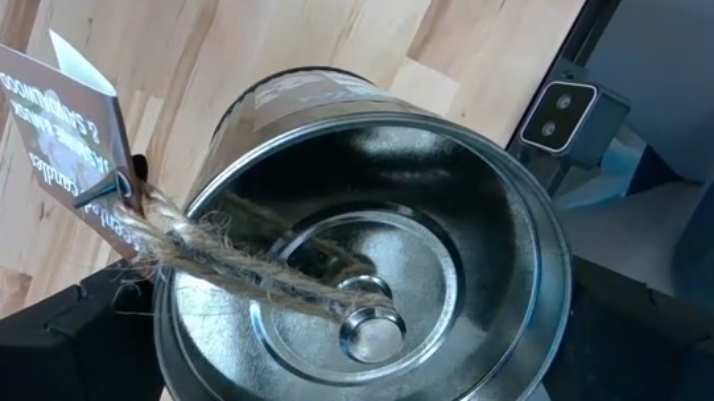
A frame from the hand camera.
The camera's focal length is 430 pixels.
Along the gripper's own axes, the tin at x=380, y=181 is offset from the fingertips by 4 millimeters right, 29 millimeters up and 23 millimeters back.
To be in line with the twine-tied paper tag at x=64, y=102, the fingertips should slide 50 millimeters left.
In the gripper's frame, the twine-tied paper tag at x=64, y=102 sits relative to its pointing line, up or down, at 44 millimeters up.
